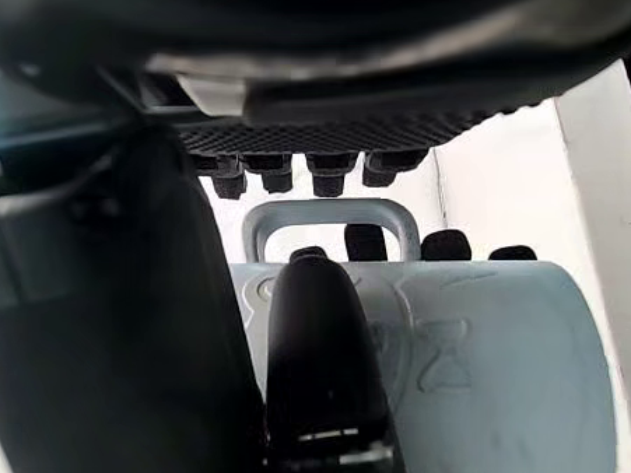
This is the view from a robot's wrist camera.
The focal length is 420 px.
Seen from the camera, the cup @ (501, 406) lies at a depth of 3.1 inches.
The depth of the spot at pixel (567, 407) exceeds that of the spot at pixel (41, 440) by 1.3 inches.
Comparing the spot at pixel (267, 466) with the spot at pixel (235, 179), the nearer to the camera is the spot at pixel (267, 466).
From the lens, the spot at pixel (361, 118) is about 2.6 inches away.
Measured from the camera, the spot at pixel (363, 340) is 2.8 inches away.
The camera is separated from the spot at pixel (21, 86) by 2.0 inches.
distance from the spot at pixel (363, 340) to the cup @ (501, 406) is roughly 1.3 inches
